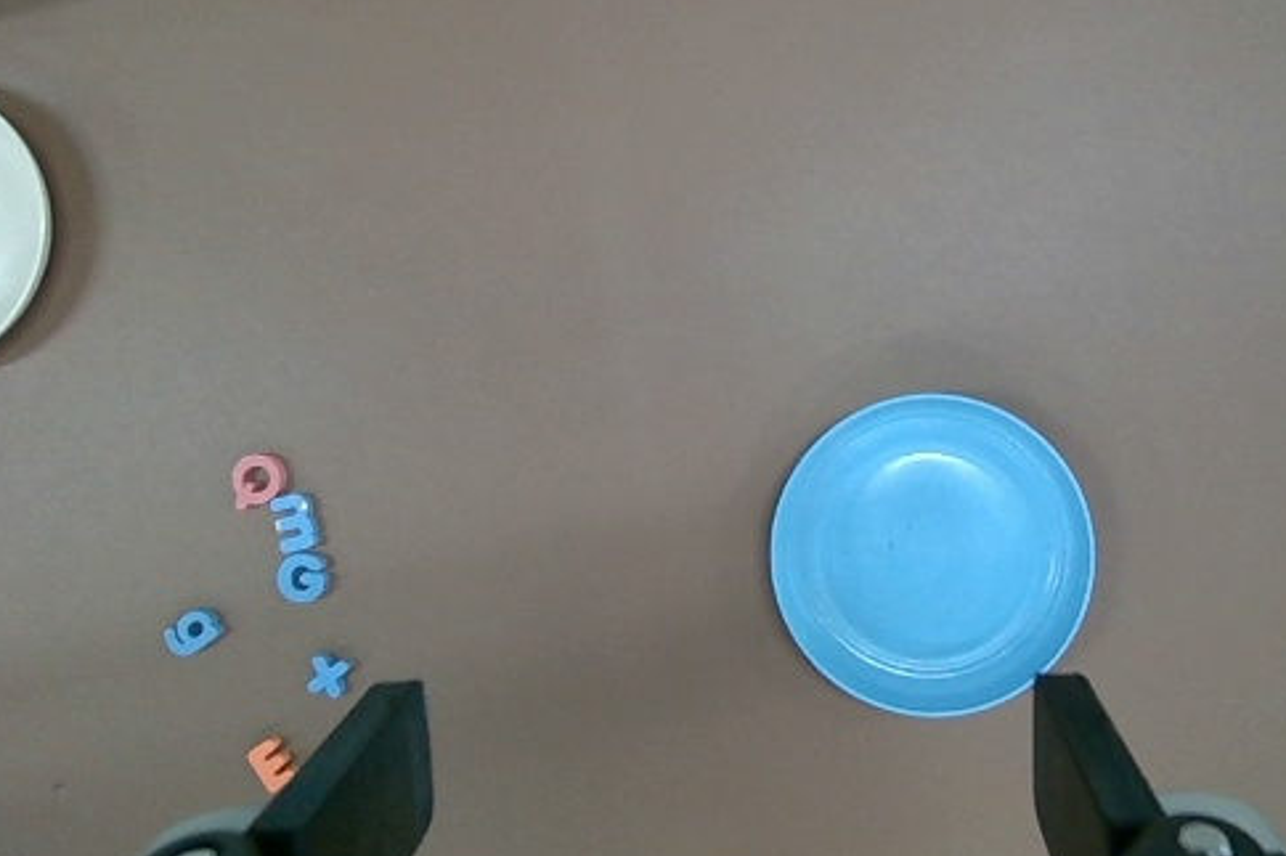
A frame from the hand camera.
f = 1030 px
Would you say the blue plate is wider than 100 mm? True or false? True.
